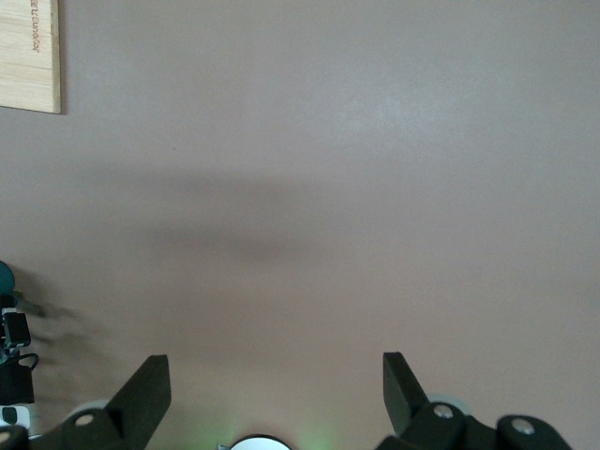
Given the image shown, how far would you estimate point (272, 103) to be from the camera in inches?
21.49

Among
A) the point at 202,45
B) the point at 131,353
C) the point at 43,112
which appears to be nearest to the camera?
the point at 202,45

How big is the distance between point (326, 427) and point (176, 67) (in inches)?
26.43

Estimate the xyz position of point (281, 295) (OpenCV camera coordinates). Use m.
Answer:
(-0.035, 0.118, 0.617)

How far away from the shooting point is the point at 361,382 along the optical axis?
2.125ft

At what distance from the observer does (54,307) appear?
64.7 cm

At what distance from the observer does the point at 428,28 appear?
1.673ft

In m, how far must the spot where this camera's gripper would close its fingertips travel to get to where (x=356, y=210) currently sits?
0.43

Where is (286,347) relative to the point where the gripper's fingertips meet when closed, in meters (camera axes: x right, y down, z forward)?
(-0.017, 0.153, 0.476)

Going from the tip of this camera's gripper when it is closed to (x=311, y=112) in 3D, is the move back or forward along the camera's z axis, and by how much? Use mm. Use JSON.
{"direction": "forward", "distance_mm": 382}

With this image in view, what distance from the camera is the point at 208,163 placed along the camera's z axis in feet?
1.88

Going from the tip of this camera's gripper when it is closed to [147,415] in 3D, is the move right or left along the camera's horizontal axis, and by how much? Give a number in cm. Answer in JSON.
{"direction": "left", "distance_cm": 4.4}

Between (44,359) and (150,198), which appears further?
(44,359)

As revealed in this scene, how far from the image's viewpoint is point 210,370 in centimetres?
65.9

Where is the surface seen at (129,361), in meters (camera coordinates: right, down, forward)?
(-0.318, 0.249, 0.664)

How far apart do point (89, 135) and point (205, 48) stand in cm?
23.2

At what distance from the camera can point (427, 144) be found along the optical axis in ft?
1.80

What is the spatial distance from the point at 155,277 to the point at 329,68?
17.47 inches

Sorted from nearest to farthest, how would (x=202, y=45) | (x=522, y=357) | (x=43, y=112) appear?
(x=202, y=45) < (x=43, y=112) < (x=522, y=357)

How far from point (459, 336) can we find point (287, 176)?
39.8 centimetres

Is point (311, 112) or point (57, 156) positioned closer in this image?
point (311, 112)

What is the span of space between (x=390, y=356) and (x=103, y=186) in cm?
58.0

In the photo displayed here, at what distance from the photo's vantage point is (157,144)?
0.57 m

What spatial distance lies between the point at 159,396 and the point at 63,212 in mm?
586

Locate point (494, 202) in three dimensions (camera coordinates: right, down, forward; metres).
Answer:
(0.299, -0.037, 0.562)

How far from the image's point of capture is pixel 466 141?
0.54 meters

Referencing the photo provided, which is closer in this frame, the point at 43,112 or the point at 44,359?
the point at 43,112
